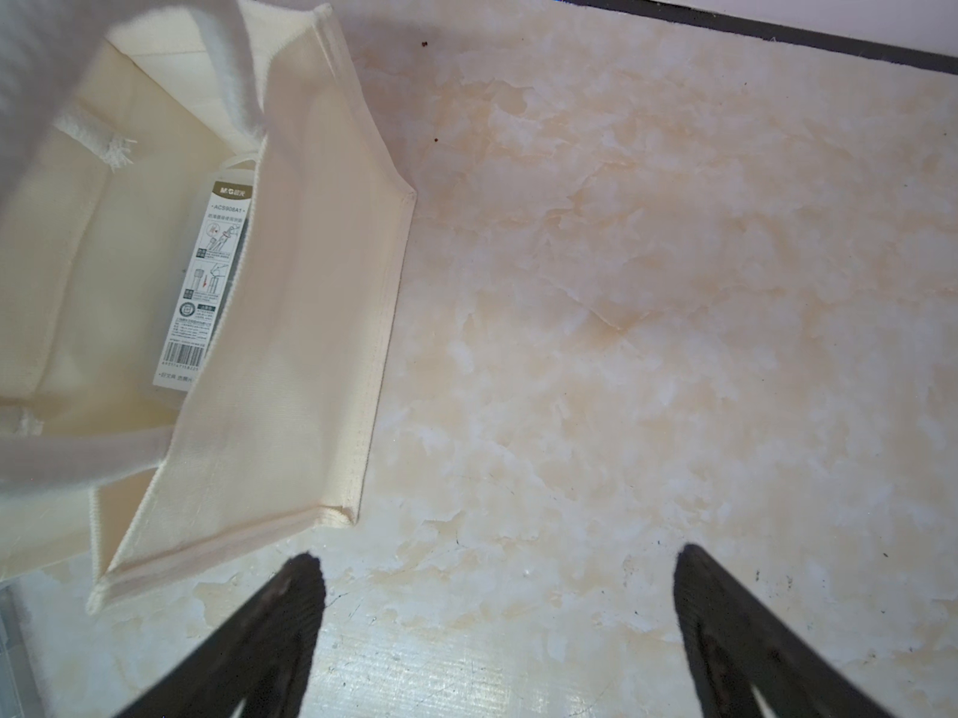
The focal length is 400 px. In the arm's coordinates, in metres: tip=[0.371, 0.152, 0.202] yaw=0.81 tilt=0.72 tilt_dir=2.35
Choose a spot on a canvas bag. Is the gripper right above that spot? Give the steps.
Canvas bag: at (215, 517)
Spot straight below the gripper: (494, 501)
Gap right in the image ≈ -0.118 m
Gap up in the image ≈ 0.002 m
Image right, in the arm's axes = (cos(yaw), sin(yaw)) = (cos(0.81), sin(0.81)) = (0.689, 0.724)
Image up, in the arm's axes = (-sin(yaw), cos(yaw)) = (-0.724, 0.689)
Move = gap right × image right + gap up × image up = -0.118 × (0.689, 0.724) + 0.002 × (-0.724, 0.689) = (-0.083, -0.084) m
Goal = tip + move = (0.371, 0.152) + (-0.083, -0.084) = (0.288, 0.068) m
Distance to move = √((-0.083)² + (-0.084)²) = 0.118 m
Lined up (within 0.02 m)? 0.118 ≥ 0.02, so no
